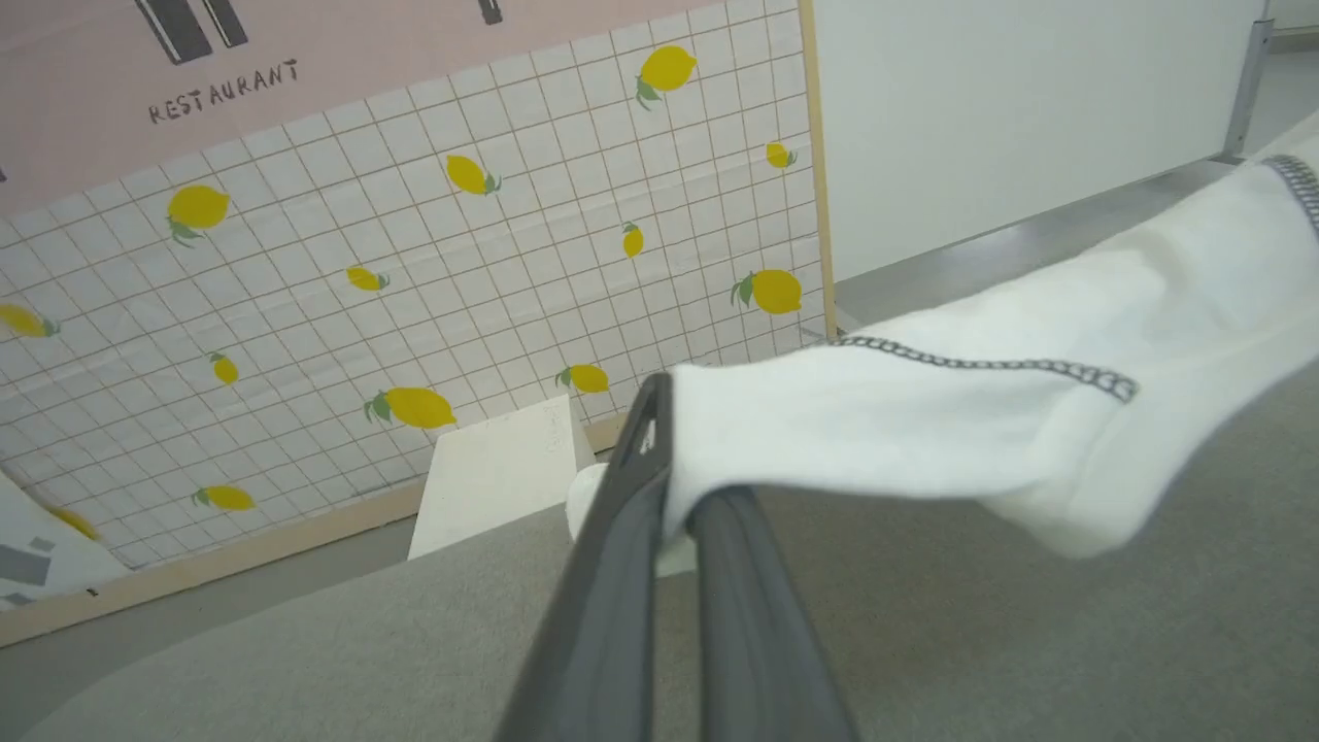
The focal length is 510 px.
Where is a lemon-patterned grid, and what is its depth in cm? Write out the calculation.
Position in the image: (382, 281)
Edges: (356, 101), (460, 426)
Size in pixels = √((460 - 356)² + (426 - 101)²) = 341 px
True size ≈ 47.4 cm
Depth = focal length · true size / size in pixels = 510 · 47.4 / 341 = 70.9 cm
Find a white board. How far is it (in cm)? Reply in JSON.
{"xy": [1010, 106], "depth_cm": 95.8}
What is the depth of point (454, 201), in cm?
65.7
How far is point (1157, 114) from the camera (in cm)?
105.3
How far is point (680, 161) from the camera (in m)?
0.699
